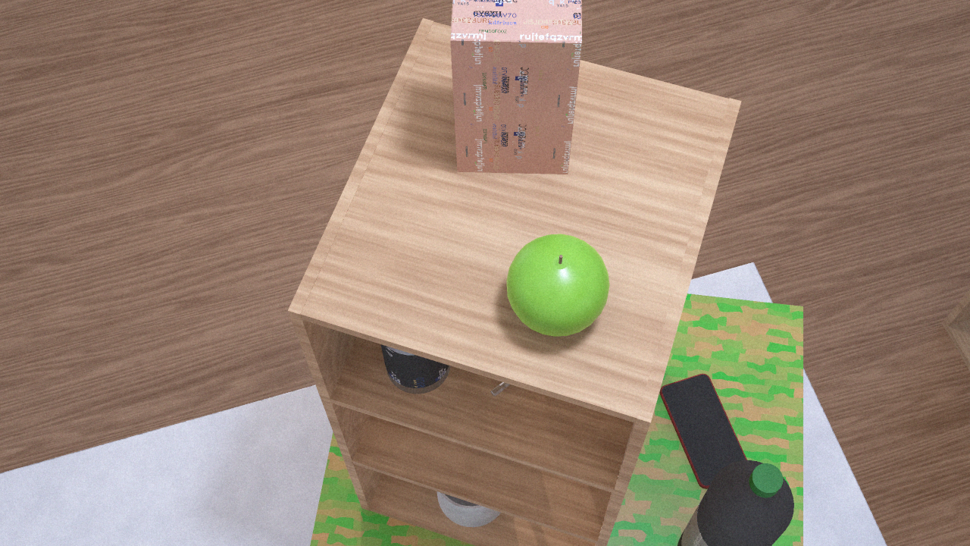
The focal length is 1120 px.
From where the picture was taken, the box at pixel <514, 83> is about 0.8m away.
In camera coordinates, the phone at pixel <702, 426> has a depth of 1.4m.
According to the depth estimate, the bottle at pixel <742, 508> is 1.1m from the camera.
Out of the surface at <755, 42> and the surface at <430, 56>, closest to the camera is the surface at <430, 56>.
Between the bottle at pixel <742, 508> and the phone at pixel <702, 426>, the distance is 0.3m.
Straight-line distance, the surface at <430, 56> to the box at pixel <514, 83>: 0.2m.
